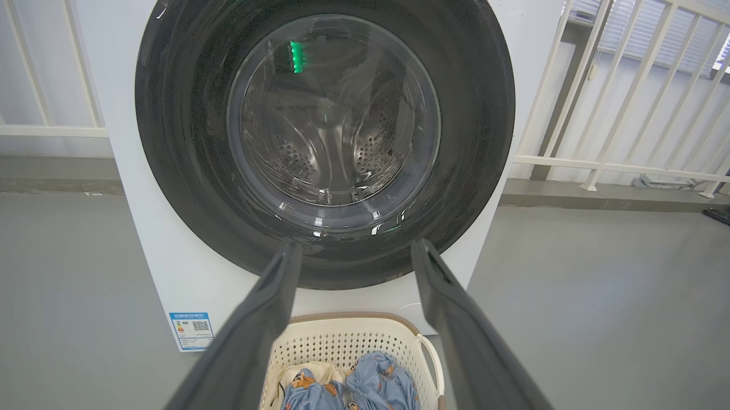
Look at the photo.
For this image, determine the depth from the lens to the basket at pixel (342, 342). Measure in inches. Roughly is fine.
The depth is 21 inches.
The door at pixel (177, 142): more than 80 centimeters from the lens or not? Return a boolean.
False
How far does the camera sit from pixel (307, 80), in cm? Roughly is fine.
Its depth is about 38 centimeters.
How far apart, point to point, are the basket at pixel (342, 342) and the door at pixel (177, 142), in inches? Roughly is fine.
Straight line: 18 inches.
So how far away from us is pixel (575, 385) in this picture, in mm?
572 millimeters or so.
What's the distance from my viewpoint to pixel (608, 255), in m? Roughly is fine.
Approximately 1.05 meters.
